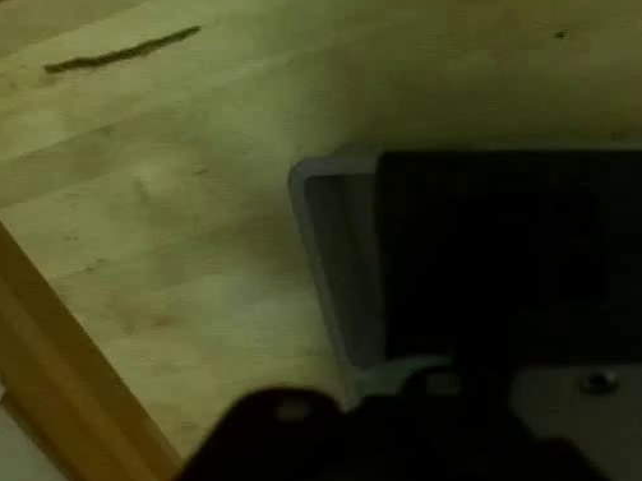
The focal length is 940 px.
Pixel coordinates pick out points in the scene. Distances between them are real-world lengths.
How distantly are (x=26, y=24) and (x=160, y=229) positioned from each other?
0.115 metres

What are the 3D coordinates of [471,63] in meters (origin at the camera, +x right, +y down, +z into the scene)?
(0.066, -0.078, 0.407)

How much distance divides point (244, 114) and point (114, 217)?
9.9cm

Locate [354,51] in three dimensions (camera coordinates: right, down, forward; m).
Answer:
(0.015, -0.084, 0.421)

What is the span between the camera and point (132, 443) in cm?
203.9

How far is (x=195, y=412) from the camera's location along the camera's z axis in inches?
22.48

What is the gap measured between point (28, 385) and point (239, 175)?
1658 millimetres

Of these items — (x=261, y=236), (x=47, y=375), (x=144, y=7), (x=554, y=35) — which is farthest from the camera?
(x=47, y=375)

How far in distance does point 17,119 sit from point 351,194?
0.175 metres

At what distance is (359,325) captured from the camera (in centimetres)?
45.9

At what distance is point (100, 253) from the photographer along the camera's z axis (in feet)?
1.719

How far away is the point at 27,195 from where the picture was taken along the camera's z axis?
20.38 inches

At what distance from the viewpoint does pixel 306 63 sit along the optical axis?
43.1 cm

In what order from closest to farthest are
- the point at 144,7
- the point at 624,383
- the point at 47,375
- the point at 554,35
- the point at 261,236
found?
the point at 624,383 → the point at 554,35 → the point at 144,7 → the point at 261,236 → the point at 47,375

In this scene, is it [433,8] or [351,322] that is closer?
[433,8]

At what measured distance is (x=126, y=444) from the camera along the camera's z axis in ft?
6.703

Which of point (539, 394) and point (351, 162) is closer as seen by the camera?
point (539, 394)

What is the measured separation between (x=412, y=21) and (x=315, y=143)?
7.9 centimetres

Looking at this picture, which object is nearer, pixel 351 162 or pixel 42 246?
pixel 351 162

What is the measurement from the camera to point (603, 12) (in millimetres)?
378

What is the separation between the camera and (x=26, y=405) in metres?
2.042

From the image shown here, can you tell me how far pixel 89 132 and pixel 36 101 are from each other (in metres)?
0.028

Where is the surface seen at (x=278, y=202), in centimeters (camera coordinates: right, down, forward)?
(-1.9, -1.9, 47.4)
